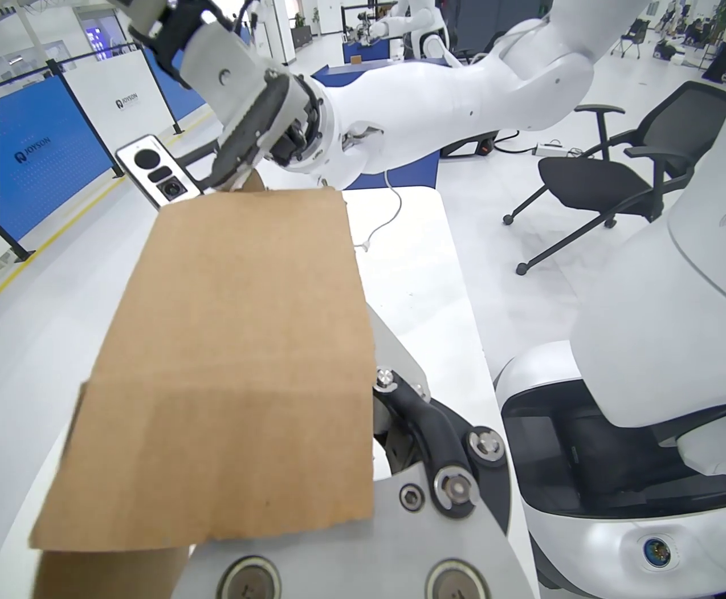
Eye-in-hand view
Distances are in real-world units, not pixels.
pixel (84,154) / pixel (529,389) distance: 3.948 meters
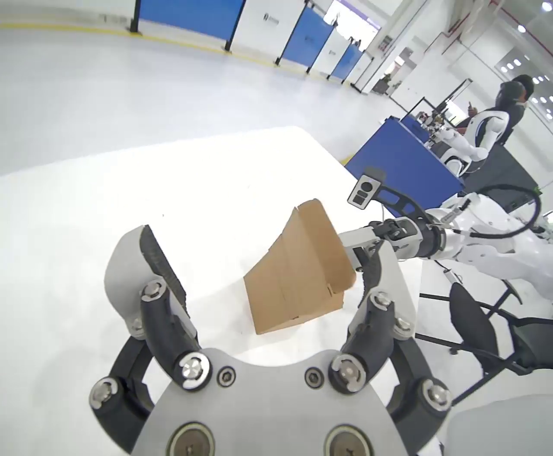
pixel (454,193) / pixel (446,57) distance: 6.974 meters
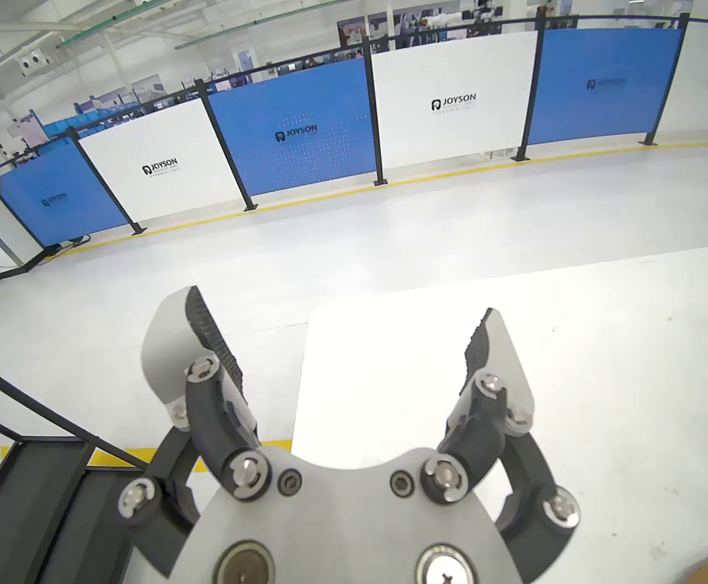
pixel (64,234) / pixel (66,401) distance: 2.511 meters
